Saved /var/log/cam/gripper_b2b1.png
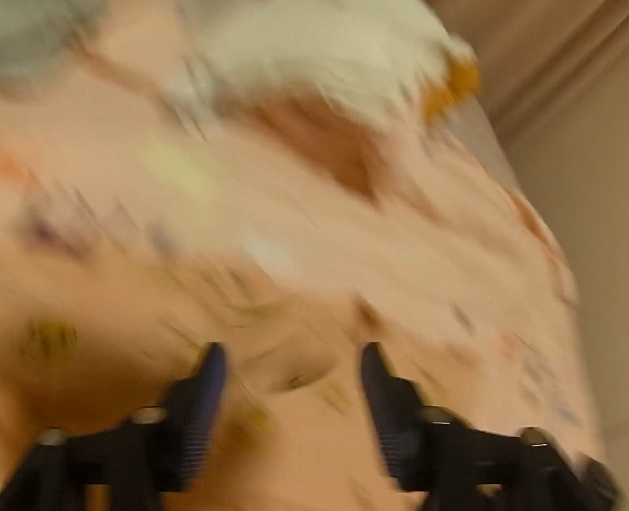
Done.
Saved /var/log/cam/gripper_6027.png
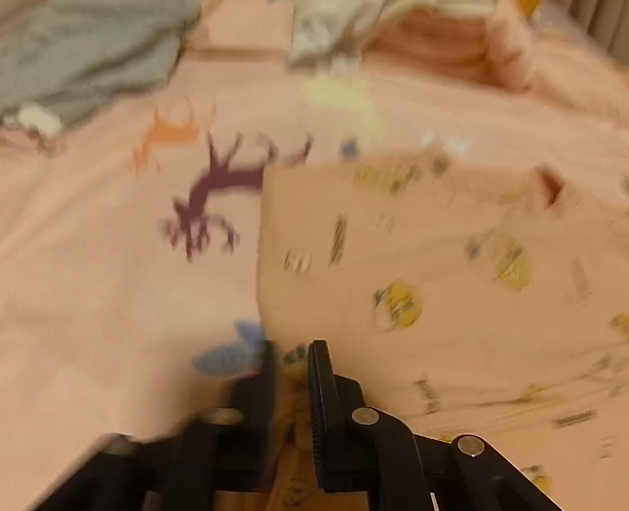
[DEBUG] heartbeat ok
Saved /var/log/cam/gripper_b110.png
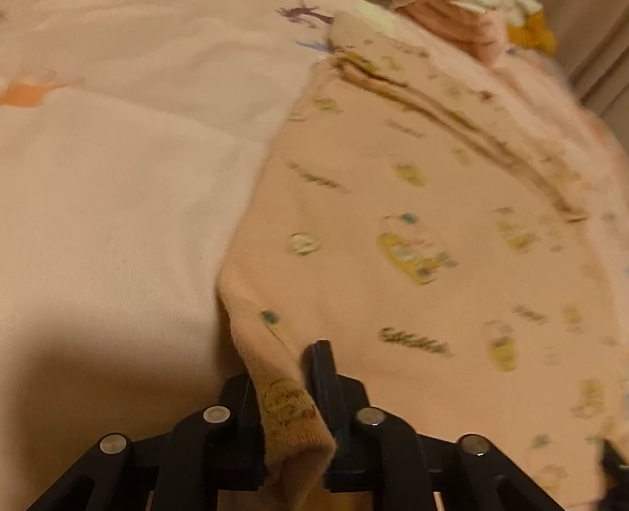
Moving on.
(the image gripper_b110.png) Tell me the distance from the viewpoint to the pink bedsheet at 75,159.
about 114 millimetres

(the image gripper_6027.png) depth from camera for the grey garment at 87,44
about 266 millimetres

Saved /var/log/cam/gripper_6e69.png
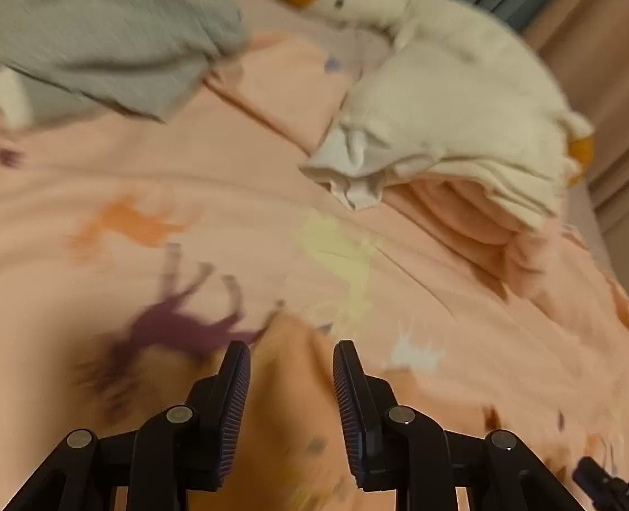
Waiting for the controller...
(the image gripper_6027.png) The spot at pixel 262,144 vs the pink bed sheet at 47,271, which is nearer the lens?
the pink bed sheet at 47,271

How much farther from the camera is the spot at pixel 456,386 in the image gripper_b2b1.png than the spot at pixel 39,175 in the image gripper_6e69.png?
160 millimetres

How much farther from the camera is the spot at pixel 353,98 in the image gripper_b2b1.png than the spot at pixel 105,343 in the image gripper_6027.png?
161 millimetres

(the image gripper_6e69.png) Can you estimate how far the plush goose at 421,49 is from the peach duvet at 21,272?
about 456 millimetres

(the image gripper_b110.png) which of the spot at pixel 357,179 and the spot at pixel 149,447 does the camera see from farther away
the spot at pixel 357,179

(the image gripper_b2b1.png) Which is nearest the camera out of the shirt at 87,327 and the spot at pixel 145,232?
the shirt at 87,327

